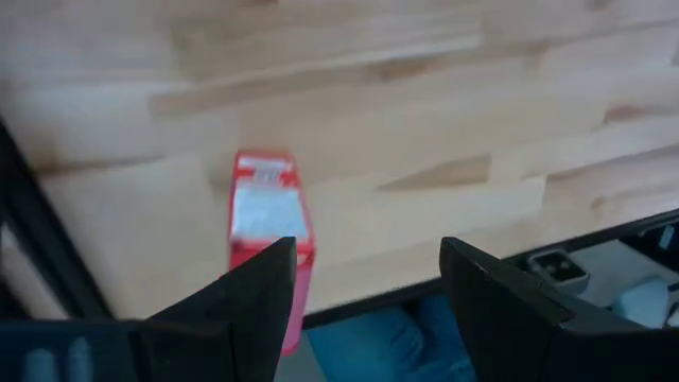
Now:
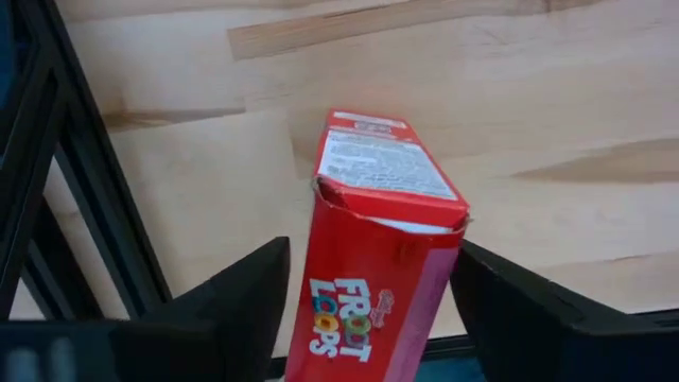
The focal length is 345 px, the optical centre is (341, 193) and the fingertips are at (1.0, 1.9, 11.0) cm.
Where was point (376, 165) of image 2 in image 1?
[267, 217]
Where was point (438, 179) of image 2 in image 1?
[302, 224]
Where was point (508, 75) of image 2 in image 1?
[366, 121]
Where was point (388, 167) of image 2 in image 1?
[275, 217]
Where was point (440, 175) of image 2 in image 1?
[305, 220]
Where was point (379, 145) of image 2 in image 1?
[270, 198]
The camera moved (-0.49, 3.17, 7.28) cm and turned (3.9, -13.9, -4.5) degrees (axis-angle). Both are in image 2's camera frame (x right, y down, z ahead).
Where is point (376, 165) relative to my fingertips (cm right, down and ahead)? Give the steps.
In image 1: (267, 217)
Lens distortion: small
With the camera's turn undone = (267, 217) rotated by (-3.9, 13.9, 4.5) degrees = (349, 237)
Disparity in y = 237 - 165 = 72 px
Pixels from centre = 237 - 193 = 44 px
Depth = (focal length * move down - pixels from centre * move ahead) / disparity = (345 * 3.17 - 44 * 7.28) / 72 = (1093.65 - 320.32) / 72 = 773.33 / 72 = 10.7 cm
Right of the camera = (x - centre x) * depth / focal length = (376 - 341) * 10.7 / 345 = 1.1 cm
Down from the camera = (y - centre y) * depth / focal length = (165 - 193) * 10.7 / 345 = -0.9 cm
Offset = (right, down, depth) - fingertips = (1.1, -0.9, 10.7) - (1.0, 1.9, 11.0) = (0.1, -2.8, -0.3) cm
Would the fingertips close on that exact spot? no
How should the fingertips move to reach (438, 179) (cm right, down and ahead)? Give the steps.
In image 1: (302, 224)
Lens distortion: small
With the camera's turn undone = (302, 224) rotated by (-3.9, 13.9, 4.5) degrees = (383, 248)
Disparity in y = 248 - 179 = 69 px
Pixels from centre = 248 - 193 = 55 px
Depth = (focal length * move down - pixels from centre * move ahead) / disparity = (345 * 3.17 - 55 * 7.28) / 69 = (1093.65 - 400.4) / 69 = 693.25 / 69 = 10.0 cm
Right of the camera = (x - centre x) * depth / focal length = (438 - 341) * 10.0 / 345 = 2.8 cm
Down from the camera = (y - centre y) * depth / focal length = (179 - 193) * 10.0 / 345 = -0.4 cm
Offset = (right, down, depth) - fingertips = (2.8, -0.4, 10.0) - (1.0, 1.9, 11.0) = (1.8, -2.3, -1.0) cm
Would the fingertips close on that exact spot? no
